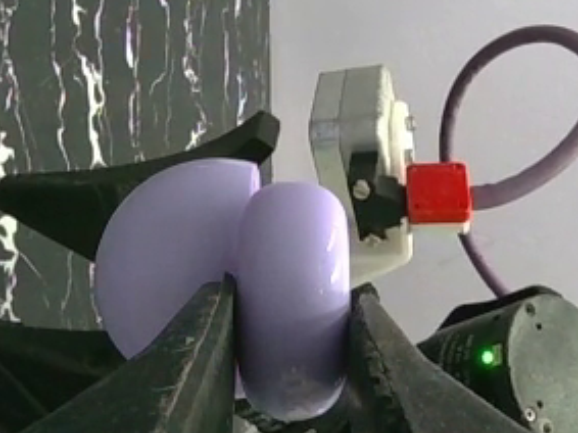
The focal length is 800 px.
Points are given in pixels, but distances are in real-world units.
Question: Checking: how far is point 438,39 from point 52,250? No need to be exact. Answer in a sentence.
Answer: The real-world distance between point 438,39 and point 52,250 is approximately 21 in.

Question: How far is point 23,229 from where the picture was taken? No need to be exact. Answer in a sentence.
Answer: Point 23,229 appears at a camera distance of 16 in.

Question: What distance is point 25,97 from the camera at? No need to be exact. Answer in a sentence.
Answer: The z-distance from the camera to point 25,97 is 16 in.

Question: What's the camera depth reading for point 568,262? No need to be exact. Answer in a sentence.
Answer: From where the picture was taken, point 568,262 is about 33 in away.

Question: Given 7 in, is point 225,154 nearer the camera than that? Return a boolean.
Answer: False

